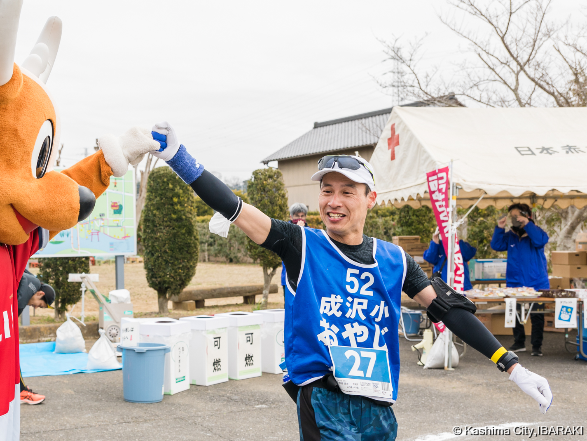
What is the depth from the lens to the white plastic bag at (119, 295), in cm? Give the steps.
Opposite edges: (108, 296), (130, 296)
Actual span across the line of sight: about 31.0 cm
Apparent span = 130 - 108 = 22 px
Focal length: about 600 px
Distance from the camera = focal length * actual span / apparent span = 600 * 31.0 / 22 = 845.5 cm
